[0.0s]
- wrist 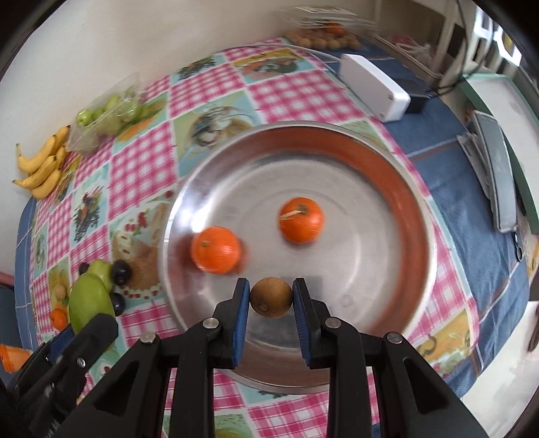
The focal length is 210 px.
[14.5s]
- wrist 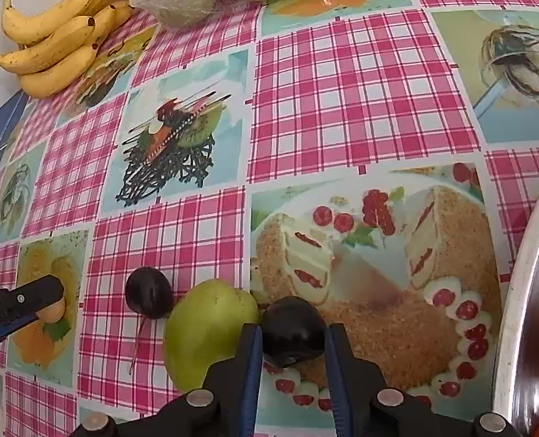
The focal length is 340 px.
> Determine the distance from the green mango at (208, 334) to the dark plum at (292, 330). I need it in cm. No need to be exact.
roughly 3cm
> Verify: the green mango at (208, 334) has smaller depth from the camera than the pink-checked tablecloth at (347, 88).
Yes
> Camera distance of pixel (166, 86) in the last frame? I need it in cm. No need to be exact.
It's roughly 25cm from the lens.
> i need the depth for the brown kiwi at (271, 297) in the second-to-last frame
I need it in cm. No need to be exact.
I'd estimate 12cm.
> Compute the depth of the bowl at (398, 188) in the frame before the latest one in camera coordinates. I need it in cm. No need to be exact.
I'd estimate 15cm.
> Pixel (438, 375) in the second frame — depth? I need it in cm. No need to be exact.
Pixel (438, 375) in the second frame sits about 11cm away.
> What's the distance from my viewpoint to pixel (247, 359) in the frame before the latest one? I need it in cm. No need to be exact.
About 14cm.
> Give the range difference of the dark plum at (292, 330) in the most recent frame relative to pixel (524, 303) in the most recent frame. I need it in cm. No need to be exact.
Roughly 4cm farther from the camera.
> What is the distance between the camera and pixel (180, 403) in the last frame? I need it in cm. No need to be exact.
Depth: 7cm.
